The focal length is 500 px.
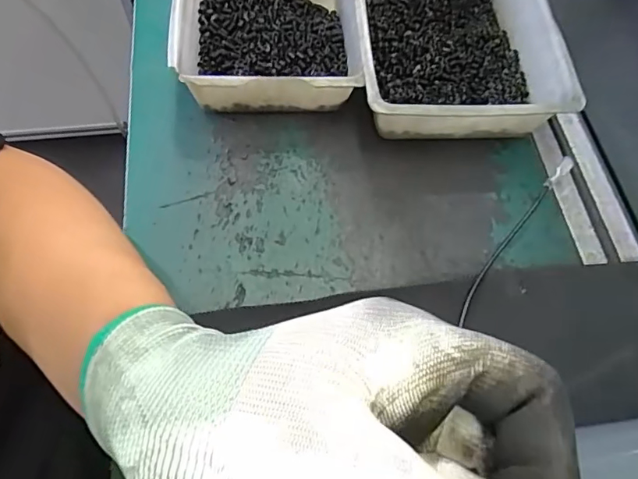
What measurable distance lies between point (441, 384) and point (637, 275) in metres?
0.245

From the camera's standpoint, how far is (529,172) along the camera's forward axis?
358 mm

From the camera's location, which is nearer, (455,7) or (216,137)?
(216,137)

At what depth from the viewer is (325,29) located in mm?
386

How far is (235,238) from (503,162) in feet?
0.648

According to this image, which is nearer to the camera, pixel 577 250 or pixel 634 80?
pixel 577 250

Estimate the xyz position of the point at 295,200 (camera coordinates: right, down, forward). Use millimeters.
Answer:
(-17, -29, 349)

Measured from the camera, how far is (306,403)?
0.442 ft

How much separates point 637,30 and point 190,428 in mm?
449

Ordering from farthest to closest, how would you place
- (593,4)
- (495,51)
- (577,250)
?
(593,4), (495,51), (577,250)

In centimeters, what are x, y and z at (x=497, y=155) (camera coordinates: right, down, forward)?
(12.8, -6.2, 36.5)

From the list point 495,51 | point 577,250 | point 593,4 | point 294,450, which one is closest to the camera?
point 294,450

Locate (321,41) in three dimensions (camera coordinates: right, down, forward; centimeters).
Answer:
(0.2, -15.6, 37.8)

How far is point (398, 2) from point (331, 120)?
0.114 m

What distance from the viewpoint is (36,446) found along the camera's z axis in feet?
0.913

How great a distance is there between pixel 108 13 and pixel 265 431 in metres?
0.870

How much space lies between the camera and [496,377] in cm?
14.5

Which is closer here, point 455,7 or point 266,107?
point 266,107

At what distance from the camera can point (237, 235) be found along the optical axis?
338 millimetres

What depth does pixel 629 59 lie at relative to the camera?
392 millimetres

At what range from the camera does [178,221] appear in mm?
341

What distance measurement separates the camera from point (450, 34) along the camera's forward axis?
389mm

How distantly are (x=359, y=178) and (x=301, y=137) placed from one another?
0.182ft
